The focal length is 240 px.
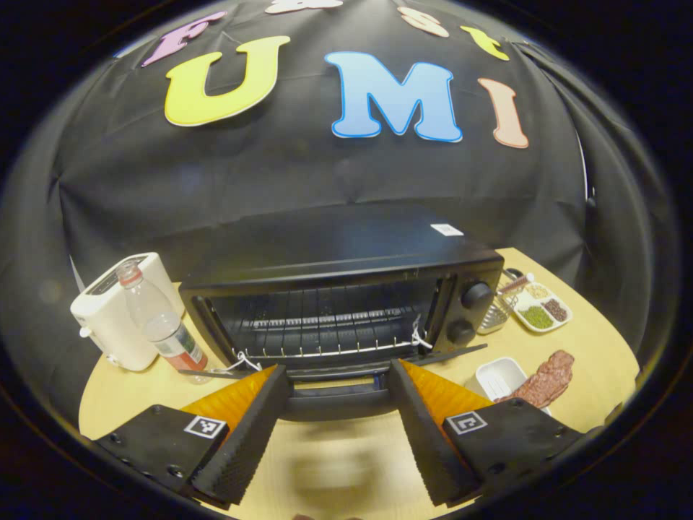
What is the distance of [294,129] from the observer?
0.426 meters

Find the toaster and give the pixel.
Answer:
(115, 318)

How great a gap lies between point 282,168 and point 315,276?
388mm

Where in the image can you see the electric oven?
(339,289)

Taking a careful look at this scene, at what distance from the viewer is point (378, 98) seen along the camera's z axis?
412mm

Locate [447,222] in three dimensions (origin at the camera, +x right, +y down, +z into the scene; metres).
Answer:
(0.146, -0.061, 0.309)

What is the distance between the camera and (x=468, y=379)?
25.8 cm

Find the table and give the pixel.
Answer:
[592, 347]

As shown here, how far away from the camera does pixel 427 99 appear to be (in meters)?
0.420

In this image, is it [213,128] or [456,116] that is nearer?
[213,128]

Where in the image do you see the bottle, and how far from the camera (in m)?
(162, 325), 0.197 m

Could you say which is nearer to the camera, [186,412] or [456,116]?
[186,412]

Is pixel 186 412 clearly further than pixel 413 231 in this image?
No

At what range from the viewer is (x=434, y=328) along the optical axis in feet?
0.832

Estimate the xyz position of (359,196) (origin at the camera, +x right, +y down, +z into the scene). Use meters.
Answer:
(0.031, -0.171, 0.526)

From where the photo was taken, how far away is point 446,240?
24.8 cm

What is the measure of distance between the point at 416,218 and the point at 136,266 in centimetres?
38.2

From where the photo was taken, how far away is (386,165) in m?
0.495

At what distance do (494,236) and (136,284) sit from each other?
0.850 m

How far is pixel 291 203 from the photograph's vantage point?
50.6 centimetres

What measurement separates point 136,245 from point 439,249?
737mm
